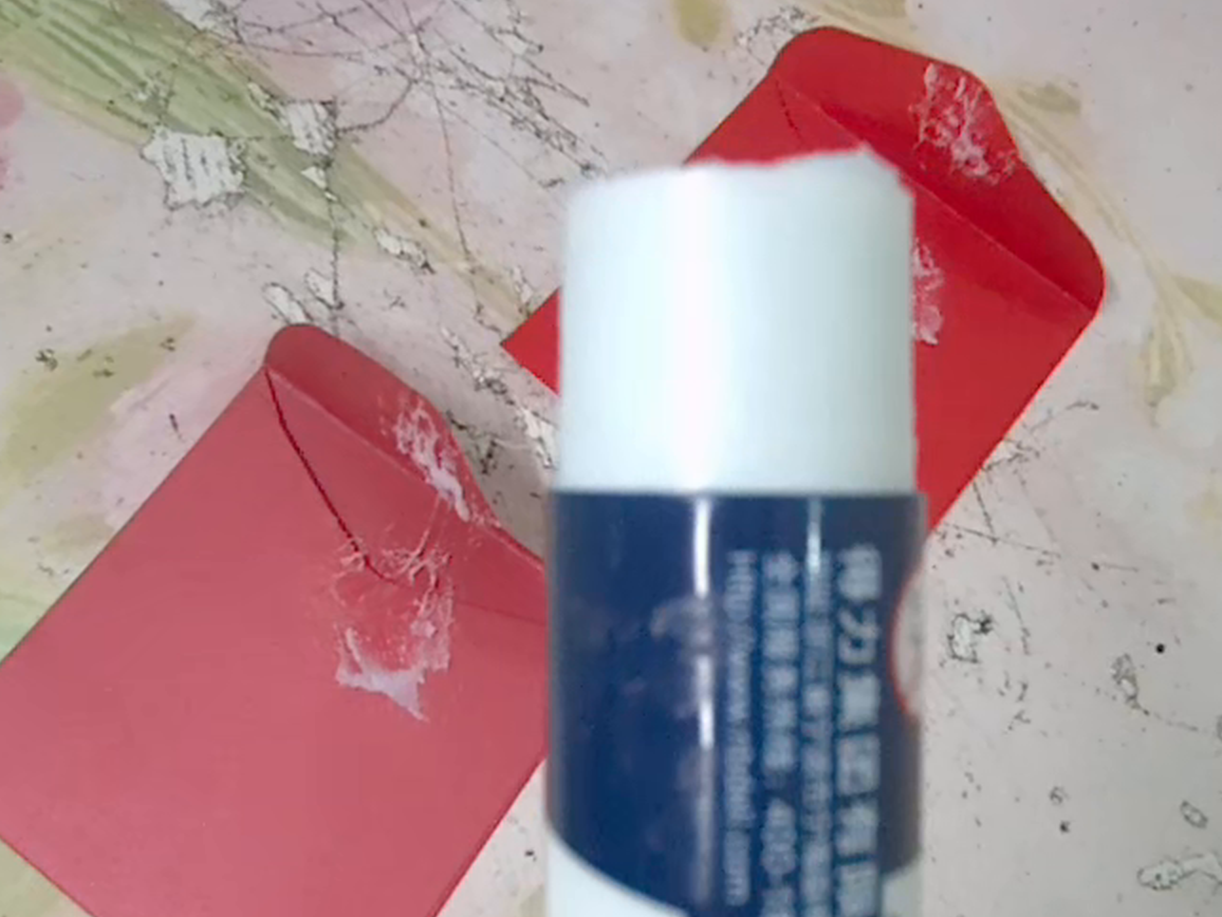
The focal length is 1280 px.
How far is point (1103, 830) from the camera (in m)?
0.284
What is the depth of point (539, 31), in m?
0.360
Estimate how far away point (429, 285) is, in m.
0.327
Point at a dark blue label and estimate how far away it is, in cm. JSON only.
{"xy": [733, 648], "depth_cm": 7.3}
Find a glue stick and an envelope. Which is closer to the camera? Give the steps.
Glue stick: pixel (733, 513), depth ≈ 7.3 cm
Envelope: pixel (253, 743), depth ≈ 27.8 cm
Compare the depths: 7.3 < 27.8
Closer to the camera: glue stick
